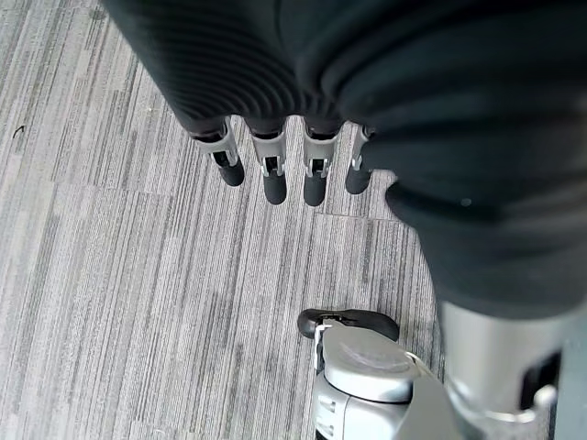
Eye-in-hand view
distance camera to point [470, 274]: 72 mm.
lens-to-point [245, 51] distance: 68 mm.
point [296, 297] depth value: 556 mm.
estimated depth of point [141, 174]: 604 mm.
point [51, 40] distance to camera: 656 mm.
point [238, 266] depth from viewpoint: 569 mm.
